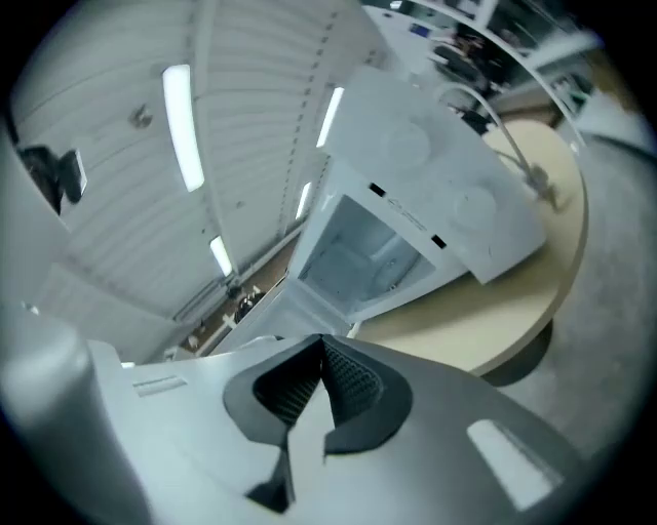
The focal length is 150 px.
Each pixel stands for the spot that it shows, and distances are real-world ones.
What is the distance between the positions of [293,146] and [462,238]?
3680 mm

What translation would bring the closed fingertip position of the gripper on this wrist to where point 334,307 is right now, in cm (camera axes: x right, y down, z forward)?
(2.9, 7.8, 33.0)

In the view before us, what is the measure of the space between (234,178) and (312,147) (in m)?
2.07

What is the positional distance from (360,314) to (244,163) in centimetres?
287.5

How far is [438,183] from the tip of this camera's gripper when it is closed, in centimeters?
18.0

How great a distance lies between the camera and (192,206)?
1804 millimetres

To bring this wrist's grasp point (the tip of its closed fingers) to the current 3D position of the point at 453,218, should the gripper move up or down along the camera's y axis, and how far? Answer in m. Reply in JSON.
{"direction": "up", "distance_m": 0.101}

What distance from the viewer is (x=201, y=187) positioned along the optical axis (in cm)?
174.4

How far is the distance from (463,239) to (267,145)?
3140 mm

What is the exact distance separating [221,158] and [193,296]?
125.80 inches

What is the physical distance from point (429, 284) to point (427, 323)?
0.213ft

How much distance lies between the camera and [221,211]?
86.23 inches

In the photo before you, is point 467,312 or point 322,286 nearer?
point 467,312

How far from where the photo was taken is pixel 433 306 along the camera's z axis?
229 millimetres

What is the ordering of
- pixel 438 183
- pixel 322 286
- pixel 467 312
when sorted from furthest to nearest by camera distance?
pixel 322 286 > pixel 467 312 > pixel 438 183

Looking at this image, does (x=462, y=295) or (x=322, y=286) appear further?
(x=322, y=286)

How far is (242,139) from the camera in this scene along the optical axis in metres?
1.77

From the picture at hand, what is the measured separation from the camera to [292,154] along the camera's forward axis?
2960 millimetres

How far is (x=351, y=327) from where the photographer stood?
1.440ft

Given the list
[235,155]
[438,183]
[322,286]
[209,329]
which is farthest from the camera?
[209,329]

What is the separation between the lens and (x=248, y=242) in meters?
3.92

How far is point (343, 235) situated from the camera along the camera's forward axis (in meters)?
0.59

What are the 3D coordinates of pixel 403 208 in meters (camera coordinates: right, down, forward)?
(0.095, -0.066, 0.173)

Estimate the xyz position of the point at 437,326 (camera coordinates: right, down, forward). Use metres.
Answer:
(0.168, 0.097, 0.194)

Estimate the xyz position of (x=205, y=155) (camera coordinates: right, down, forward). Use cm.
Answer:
(-139.5, -123.7, 130.6)

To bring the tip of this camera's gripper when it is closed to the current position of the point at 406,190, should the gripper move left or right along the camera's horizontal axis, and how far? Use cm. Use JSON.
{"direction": "right", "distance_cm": 9.7}

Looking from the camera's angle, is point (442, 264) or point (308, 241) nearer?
point (442, 264)
